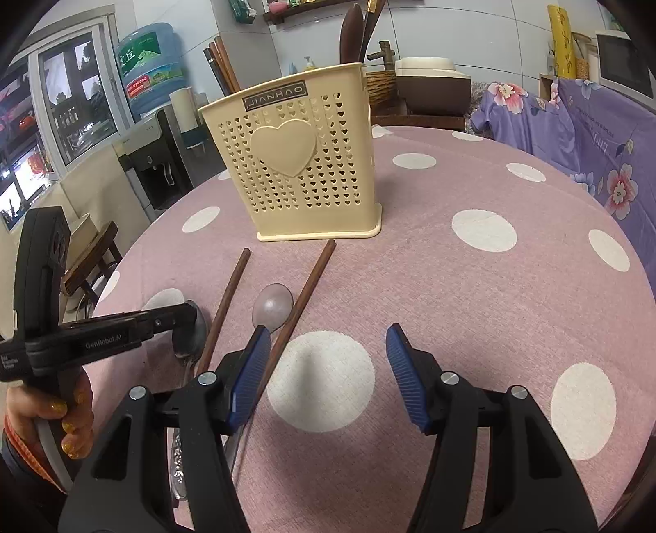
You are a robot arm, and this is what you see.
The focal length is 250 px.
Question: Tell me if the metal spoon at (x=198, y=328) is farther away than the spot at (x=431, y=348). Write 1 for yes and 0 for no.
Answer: 1

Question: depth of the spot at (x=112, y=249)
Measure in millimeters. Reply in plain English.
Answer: The spot at (x=112, y=249) sits 501 millimeters from the camera.

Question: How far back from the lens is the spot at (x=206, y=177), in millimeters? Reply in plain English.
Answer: The estimated depth of the spot at (x=206, y=177) from the camera is 918 millimeters.

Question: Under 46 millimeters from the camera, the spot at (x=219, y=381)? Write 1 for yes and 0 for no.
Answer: 0

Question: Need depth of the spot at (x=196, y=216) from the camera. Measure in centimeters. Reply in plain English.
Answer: Measured from the camera, the spot at (x=196, y=216) is 37.2 centimeters away.

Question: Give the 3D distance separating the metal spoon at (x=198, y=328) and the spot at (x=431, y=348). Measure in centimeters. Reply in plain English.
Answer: A string stretched from the metal spoon at (x=198, y=328) to the spot at (x=431, y=348) would measure 17.5 centimeters.

